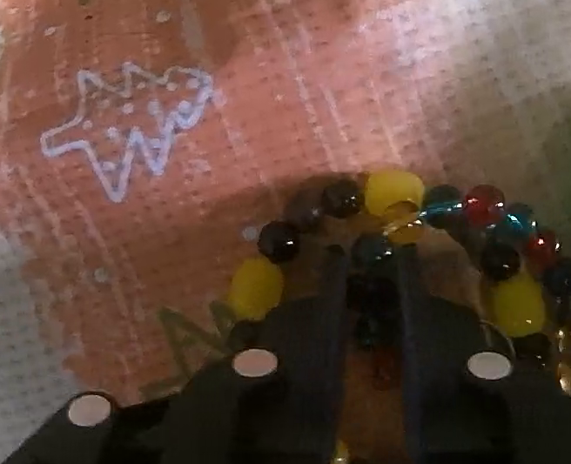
* **depth order the spot at pixel [471, 164] vs the spot at pixel [63, 423] - farther:** The spot at pixel [471, 164].
* **the spot at pixel [356, 51] ↔ the spot at pixel [305, 68] distance:** 1.3 centimeters.
* **distance camera to the spot at pixel [224, 202]:** 12.5 centimeters.
* **depth at the spot at pixel [305, 68]:** 11.6 centimeters.
